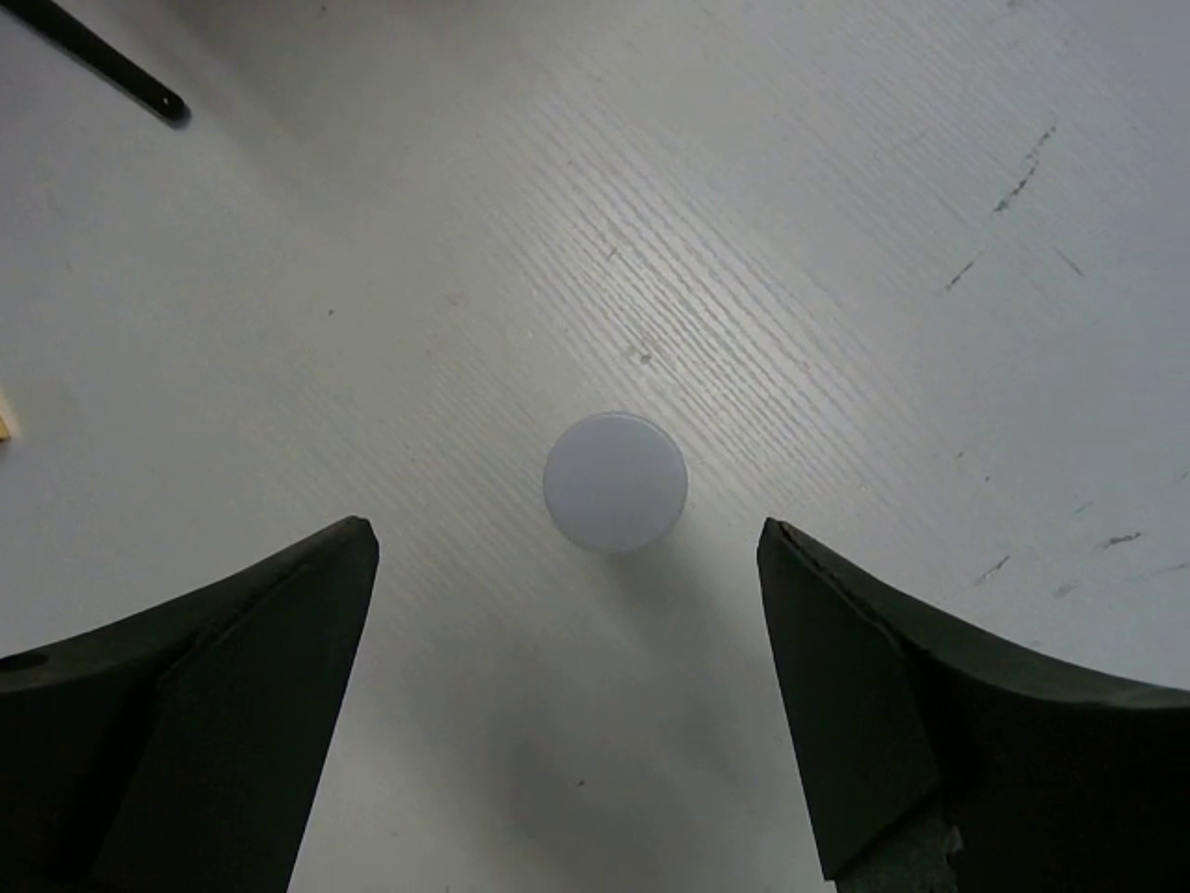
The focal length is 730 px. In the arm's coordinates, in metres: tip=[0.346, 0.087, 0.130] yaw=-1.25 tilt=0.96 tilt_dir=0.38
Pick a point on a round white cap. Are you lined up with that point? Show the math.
Round white cap: at (614, 469)
Where the gripper would land if it went straight down: (565, 538)
Gap right in the picture ≈ 0.010 m
Gap up in the picture ≈ 0.014 m
Picture right, in the arm's axes = (cos(yaw), sin(yaw)) = (cos(-1.25), sin(-1.25)) = (0.315, -0.949)
Picture up, in the arm's axes = (-sin(yaw), cos(yaw)) = (0.949, 0.315)
Move = gap right * picture right + gap up * picture up = 0.010 * (0.315, -0.949) + 0.014 * (0.949, 0.315) = (0.016, -0.005) m
Target = tip + move = (0.346, 0.087) + (0.016, -0.005) = (0.362, 0.082) m
Distance to move = sqrt(0.016^2 + (-0.005)^2) = 0.017 m
Lined up (within 0.02 m)? 0.017 < 0.02, so yes
